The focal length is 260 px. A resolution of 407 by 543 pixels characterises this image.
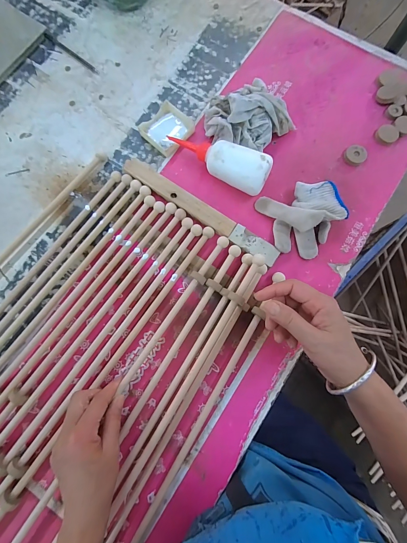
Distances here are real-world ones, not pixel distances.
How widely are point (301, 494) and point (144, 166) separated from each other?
0.520 meters

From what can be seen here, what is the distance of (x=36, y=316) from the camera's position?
394 millimetres

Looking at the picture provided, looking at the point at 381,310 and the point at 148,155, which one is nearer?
the point at 148,155

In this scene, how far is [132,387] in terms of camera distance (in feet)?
1.236

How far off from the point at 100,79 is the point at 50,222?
11.39 inches

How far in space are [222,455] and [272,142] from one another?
0.503m

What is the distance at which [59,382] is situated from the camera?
1.228 ft

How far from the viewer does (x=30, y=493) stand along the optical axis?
349mm

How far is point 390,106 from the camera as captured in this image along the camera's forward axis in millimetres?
455

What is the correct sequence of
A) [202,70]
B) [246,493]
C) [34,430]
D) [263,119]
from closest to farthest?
[246,493]
[34,430]
[263,119]
[202,70]

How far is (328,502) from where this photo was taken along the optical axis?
323 mm

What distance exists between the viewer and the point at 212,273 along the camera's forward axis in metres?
0.414

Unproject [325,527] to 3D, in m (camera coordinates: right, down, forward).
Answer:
(0.104, 0.220, 0.220)

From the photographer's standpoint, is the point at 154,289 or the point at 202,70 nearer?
the point at 154,289

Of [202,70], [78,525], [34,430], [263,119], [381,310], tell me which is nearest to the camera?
[78,525]

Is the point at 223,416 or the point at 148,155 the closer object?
the point at 223,416

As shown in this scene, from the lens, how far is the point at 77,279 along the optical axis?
0.407 m

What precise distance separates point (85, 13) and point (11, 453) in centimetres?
77.4

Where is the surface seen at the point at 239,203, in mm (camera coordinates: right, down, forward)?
(61, -115, 432)

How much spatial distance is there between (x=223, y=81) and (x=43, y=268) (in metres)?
0.461

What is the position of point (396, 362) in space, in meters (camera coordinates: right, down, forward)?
(0.656, 0.310, 0.870)

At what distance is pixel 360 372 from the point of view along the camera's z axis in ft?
0.890

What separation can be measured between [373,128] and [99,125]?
0.491 meters
